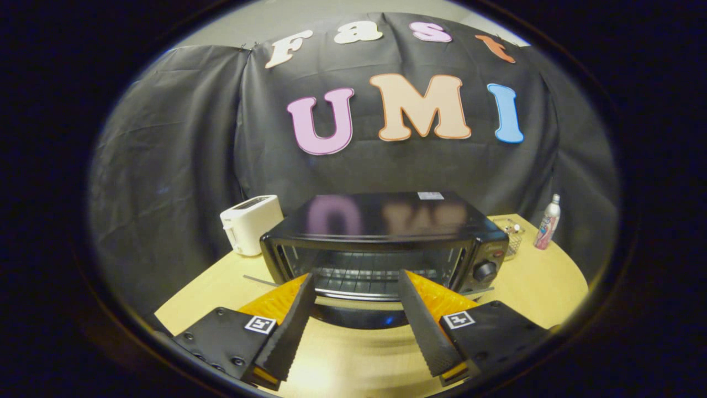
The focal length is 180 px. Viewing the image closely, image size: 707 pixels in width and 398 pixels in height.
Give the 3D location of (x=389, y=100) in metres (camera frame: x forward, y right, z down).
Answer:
(0.537, 0.110, -0.434)

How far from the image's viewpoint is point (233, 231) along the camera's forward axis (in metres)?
0.417

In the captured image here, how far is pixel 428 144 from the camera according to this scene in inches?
23.10

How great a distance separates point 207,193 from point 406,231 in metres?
0.884

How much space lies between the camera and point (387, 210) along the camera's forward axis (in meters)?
0.269

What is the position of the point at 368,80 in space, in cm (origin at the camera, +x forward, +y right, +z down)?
(52.5, 3.7, -54.6)

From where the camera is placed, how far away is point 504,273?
0.289m

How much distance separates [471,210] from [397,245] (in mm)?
155

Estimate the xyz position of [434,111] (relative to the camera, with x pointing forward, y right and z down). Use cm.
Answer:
(52.4, 27.2, -39.0)

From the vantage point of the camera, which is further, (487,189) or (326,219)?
(487,189)

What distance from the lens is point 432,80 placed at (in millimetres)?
470

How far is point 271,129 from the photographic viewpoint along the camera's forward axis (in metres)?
0.680

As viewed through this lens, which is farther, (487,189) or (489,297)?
(487,189)

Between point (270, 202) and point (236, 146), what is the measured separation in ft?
1.616

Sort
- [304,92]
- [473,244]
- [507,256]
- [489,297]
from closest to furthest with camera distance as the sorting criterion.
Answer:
[473,244], [489,297], [507,256], [304,92]

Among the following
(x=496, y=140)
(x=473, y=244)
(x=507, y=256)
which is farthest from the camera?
(x=496, y=140)

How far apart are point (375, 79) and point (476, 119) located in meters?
0.418

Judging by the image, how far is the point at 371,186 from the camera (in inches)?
27.32

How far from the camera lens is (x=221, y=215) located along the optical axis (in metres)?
0.429

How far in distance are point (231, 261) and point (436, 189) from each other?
76.2 centimetres

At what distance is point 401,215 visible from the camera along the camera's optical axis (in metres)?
0.246

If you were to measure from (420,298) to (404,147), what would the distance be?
614 mm

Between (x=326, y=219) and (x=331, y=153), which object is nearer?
(x=326, y=219)
